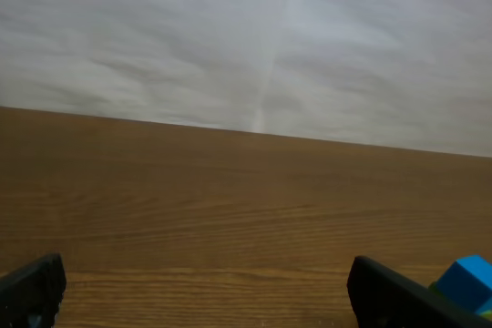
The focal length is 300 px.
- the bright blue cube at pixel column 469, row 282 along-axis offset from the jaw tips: 8.6 centimeters.
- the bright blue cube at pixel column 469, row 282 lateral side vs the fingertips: Right.
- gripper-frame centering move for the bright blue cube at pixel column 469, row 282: 19.0 centimeters to the right, then 9.6 centimeters down.
